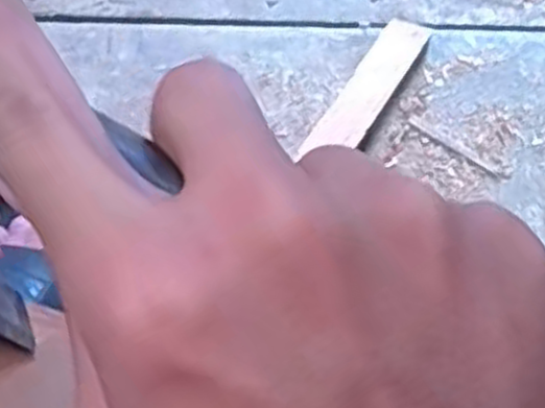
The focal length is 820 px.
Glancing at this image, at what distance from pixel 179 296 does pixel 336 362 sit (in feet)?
0.078

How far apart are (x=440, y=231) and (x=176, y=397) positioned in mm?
46

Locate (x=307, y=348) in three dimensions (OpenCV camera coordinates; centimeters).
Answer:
(0.5, 2.0, 11.4)

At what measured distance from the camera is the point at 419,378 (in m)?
0.119

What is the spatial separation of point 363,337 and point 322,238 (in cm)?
1.5

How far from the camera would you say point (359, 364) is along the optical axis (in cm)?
11.5

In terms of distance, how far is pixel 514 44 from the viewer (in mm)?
631

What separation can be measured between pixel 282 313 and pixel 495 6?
585mm

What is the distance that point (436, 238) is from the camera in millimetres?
124

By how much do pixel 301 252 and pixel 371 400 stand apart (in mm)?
24

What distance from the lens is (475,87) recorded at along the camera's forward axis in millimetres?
623

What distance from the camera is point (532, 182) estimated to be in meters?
0.608

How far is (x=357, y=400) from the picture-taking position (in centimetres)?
11.5

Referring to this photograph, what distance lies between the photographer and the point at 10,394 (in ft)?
1.352

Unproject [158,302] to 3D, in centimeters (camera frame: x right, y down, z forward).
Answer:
(-1.5, 1.3, 11.3)

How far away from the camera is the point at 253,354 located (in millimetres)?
113

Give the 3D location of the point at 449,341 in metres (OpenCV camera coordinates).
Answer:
(0.027, 0.021, 0.121)
